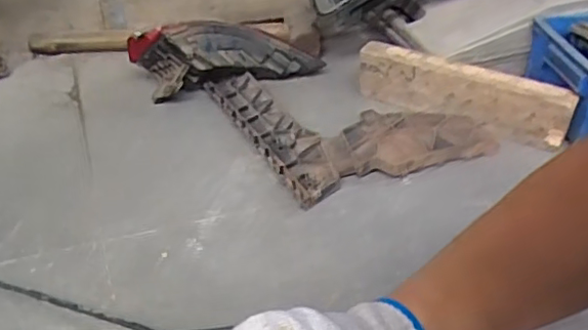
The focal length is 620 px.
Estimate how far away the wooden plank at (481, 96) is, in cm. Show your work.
Endpoints: (359, 67), (570, 122)
Physical size ≈ 36.8 cm
Apparent size = sqrt((570 - 359)^2 + (122 - 67)^2) = 218 px
Distance = focal length * physical size / apparent size = 620 * 36.8 / 218 = 104.7 cm
